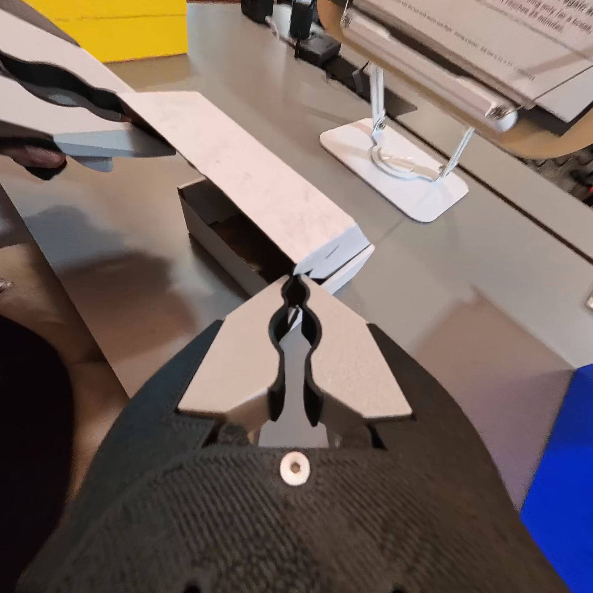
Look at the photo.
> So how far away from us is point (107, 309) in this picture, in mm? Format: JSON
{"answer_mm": 211}
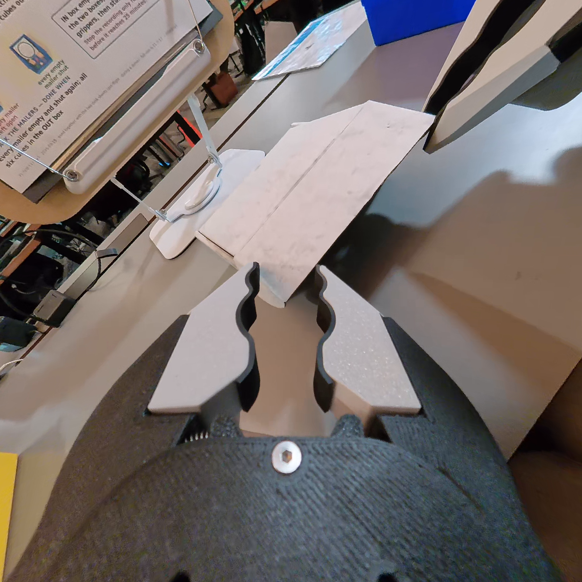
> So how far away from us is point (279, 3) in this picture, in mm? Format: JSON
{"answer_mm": 1942}
